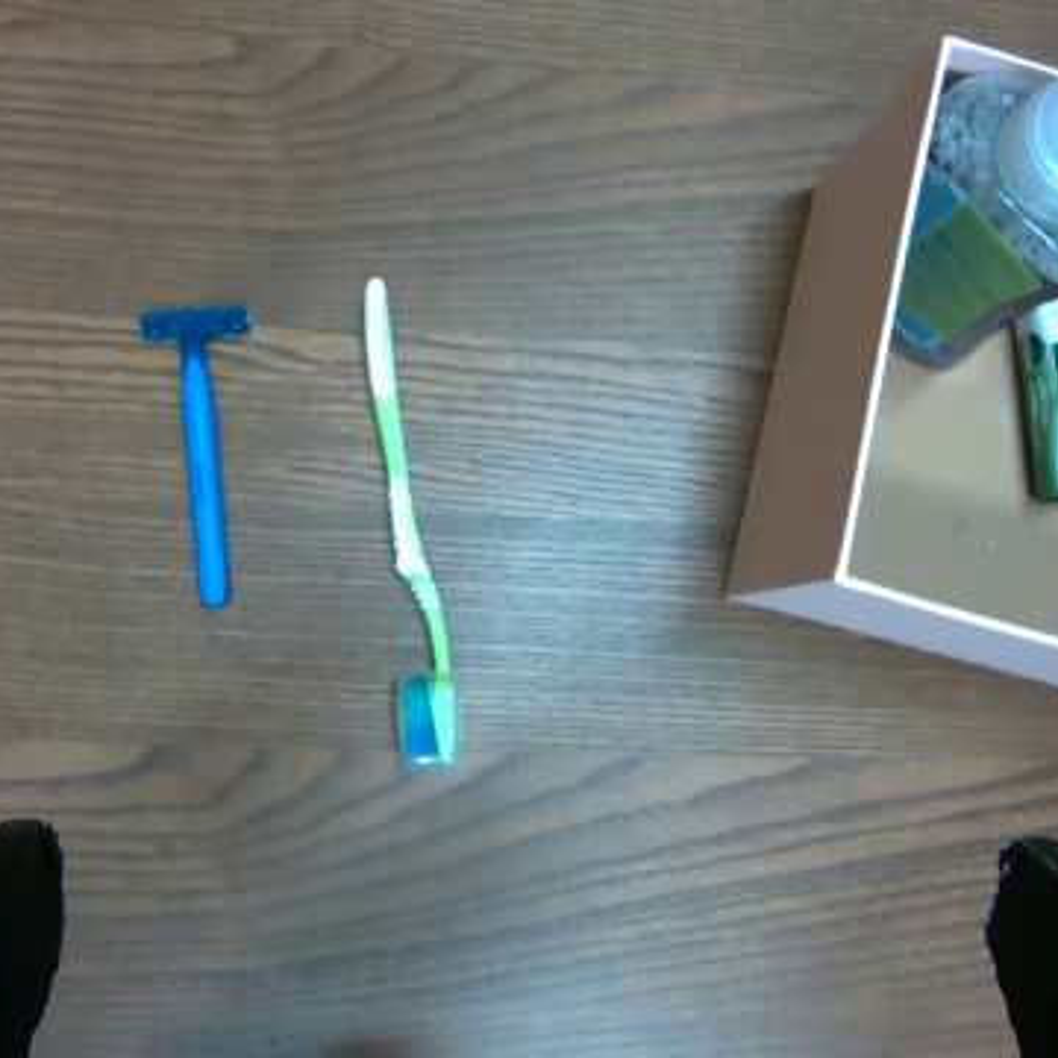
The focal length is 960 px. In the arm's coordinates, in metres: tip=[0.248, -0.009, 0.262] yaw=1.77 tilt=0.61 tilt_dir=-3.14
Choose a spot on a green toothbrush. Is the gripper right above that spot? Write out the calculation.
Green toothbrush: at (427, 692)
Where the gripper would land: (435, 719)
Gap right in the image ≈ -0.003 m
Gap up in the image ≈ 0.010 m
Image right, in the arm's axes = (cos(yaw), sin(yaw)) = (cos(1.77), sin(1.77)) = (-0.198, 0.980)
Image up, in the arm's axes = (-sin(yaw), cos(yaw)) = (-0.980, -0.198)
Move = gap right * image right + gap up * image up = -0.003 * (-0.198, 0.980) + 0.010 * (-0.980, -0.198) = (-0.009, -0.005) m
New position = tip + move = (0.248, -0.009) + (-0.009, -0.005) = (0.239, -0.014) m
Length of the move = sqrt((-0.009)^2 + (-0.005)^2) = 0.010 m
Lined up (within 0.02 m)? 0.010 < 0.02, so yes
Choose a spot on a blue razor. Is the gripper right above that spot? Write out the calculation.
Blue razor: at (192, 327)
Where the gripper would land: (435, 719)
Gap right in the image ≈ -0.095 m
Gap up in the image ≈ 0.147 m
Image right, in the arm's axes = (cos(yaw), sin(yaw)) = (cos(1.77), sin(1.77)) = (-0.198, 0.980)
Image up, in the arm's axes = (-sin(yaw), cos(yaw)) = (-0.980, -0.198)
Move = gap right * image right + gap up * image up = -0.095 * (-0.198, 0.980) + 0.147 * (-0.980, -0.198) = (-0.125, -0.122) m
New position = tip + move = (0.248, -0.009) + (-0.125, -0.122) = (0.123, -0.131) m
Length of the move = sqrt((-0.125)^2 + (-0.122)^2) = 0.175 m
Lined up (within 0.02 m)? 0.175 >= 0.02, so no
